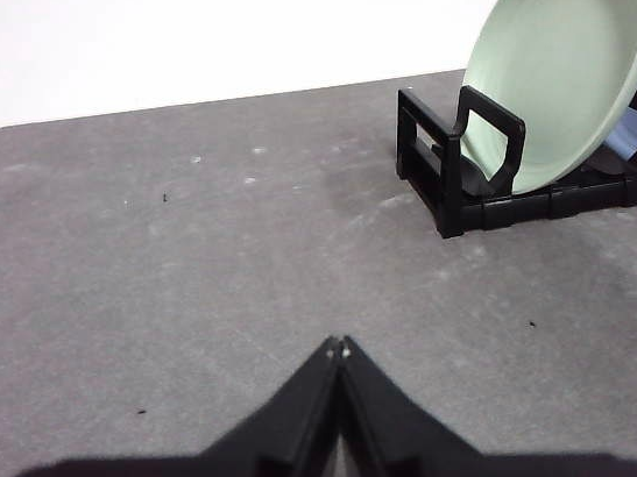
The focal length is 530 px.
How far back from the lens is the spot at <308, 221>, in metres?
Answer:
Estimated at 0.420 metres.
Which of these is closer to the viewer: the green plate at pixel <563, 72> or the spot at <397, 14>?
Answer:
The green plate at pixel <563, 72>, I think.
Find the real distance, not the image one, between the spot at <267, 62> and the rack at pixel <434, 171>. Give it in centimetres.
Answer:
About 39.1 centimetres.
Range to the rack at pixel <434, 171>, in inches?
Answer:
15.6 inches, roughly.
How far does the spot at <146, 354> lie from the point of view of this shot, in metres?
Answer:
0.304 metres or so.
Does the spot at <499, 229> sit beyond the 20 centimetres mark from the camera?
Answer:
yes
